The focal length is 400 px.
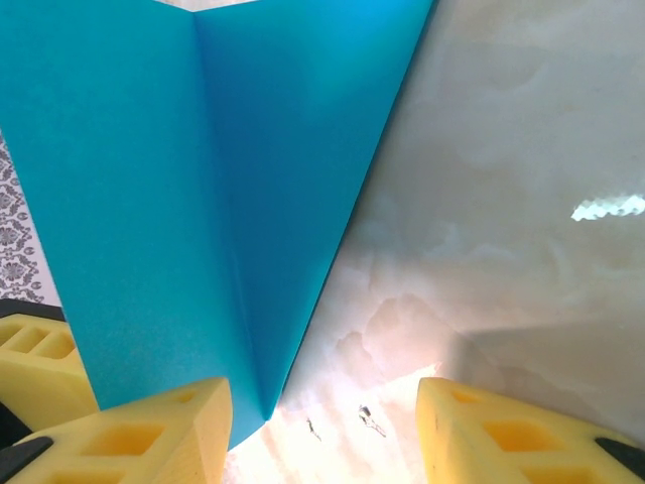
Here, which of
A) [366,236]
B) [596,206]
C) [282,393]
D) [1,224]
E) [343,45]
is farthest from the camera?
[1,224]

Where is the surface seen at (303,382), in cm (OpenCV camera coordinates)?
(-0.8, 6.0, 17.5)

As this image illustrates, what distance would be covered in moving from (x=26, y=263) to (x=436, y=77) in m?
0.751

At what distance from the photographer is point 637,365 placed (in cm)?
6.2

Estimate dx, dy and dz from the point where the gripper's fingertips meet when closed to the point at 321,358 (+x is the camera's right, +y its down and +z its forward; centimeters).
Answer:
(-0.1, 0.9, 6.2)

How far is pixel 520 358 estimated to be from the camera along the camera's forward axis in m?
0.080

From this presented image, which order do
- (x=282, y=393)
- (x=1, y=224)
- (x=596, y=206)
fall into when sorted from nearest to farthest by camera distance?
(x=596, y=206) → (x=282, y=393) → (x=1, y=224)

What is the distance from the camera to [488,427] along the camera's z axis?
0.227 ft

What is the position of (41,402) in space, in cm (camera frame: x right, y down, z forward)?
(-8.7, 4.9, 12.1)

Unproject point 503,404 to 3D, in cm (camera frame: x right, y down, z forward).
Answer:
(3.4, 3.0, 7.4)

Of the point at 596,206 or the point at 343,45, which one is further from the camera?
the point at 343,45

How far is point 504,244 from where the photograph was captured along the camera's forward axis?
0.259 ft

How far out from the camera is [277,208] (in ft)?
0.385

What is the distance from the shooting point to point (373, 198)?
11.3 cm

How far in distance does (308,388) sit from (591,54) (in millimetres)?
150

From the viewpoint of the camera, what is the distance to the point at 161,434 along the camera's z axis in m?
0.066

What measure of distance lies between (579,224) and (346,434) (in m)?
0.116

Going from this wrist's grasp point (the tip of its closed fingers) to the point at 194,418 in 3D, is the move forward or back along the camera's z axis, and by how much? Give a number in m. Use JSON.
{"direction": "back", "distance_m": 0.023}

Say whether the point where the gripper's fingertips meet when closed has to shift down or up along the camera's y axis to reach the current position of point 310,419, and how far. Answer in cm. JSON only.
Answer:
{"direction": "down", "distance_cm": 4.2}

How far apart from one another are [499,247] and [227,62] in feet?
0.268

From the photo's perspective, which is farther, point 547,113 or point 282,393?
point 282,393

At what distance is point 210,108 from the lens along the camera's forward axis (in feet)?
0.355

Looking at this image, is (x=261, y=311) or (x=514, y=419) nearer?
(x=514, y=419)

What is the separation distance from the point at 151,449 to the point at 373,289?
0.244 ft

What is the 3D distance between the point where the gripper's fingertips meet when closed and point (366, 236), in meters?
0.047

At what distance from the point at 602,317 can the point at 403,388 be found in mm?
62

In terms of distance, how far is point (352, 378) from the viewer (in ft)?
0.453
